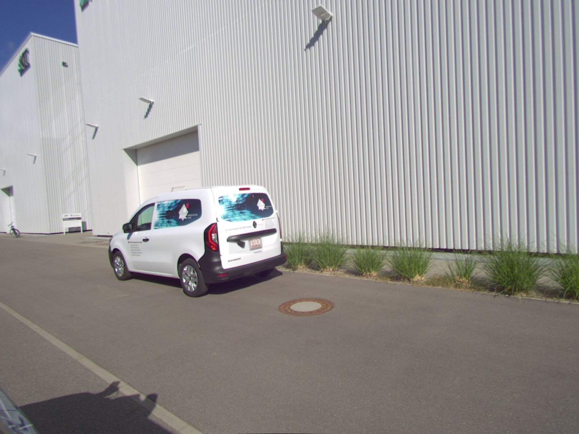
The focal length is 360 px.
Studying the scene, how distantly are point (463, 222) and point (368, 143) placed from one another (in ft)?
9.35

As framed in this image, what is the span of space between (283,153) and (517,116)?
5.91 meters

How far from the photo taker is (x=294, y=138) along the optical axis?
10443 millimetres

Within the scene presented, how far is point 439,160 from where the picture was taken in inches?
312

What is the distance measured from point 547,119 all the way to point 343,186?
14.5ft

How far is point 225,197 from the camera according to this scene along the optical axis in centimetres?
580

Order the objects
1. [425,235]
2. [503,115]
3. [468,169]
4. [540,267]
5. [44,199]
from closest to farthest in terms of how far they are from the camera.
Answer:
[540,267] → [503,115] → [468,169] → [425,235] → [44,199]

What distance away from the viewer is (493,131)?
7195mm

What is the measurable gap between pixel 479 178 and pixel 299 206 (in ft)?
15.5

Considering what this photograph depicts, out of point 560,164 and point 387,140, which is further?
point 387,140

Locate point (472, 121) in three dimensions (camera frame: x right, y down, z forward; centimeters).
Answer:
(373, -189, 742)

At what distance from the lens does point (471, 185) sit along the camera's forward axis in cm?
752

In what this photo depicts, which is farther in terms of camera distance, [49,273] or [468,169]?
[49,273]

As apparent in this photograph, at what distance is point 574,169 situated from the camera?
21.1 feet

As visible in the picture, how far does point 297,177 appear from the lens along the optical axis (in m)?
10.5

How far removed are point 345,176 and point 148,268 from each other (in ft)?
17.3

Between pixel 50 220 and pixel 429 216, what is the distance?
91.6 ft

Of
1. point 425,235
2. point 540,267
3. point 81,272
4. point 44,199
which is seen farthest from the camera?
point 44,199

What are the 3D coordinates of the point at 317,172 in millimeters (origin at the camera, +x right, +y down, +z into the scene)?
(770, -1193, 10015)

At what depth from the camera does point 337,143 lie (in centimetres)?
952

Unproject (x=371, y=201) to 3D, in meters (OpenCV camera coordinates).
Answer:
(2.04, -0.38, 9.01)

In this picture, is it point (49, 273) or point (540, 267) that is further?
point (49, 273)

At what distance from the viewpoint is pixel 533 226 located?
6886 millimetres
